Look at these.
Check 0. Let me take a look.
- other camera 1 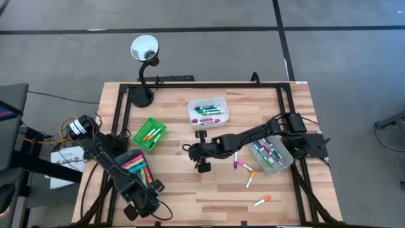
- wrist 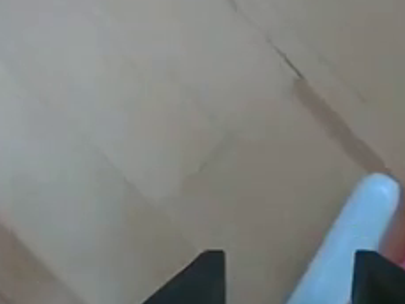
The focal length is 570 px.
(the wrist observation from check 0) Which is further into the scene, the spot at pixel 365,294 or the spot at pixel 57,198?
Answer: The spot at pixel 57,198 is deeper.
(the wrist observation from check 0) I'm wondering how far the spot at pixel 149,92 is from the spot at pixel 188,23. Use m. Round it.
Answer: About 0.02 m apart.
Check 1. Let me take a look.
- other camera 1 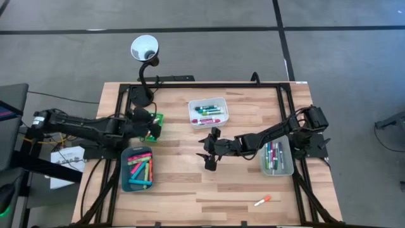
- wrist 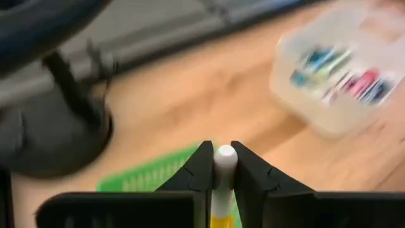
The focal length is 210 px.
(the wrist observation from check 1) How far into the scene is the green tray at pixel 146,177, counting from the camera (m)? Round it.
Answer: I'd estimate 0.20 m.
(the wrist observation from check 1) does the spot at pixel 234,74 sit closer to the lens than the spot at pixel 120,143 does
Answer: no
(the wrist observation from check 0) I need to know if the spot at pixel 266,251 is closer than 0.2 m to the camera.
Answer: yes
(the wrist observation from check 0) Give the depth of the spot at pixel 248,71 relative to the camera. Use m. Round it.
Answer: About 0.13 m.
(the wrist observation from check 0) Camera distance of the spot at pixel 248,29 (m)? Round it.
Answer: Estimated at 0.13 m.
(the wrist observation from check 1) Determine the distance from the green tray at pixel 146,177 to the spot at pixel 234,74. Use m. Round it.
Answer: Estimated: 0.22 m.
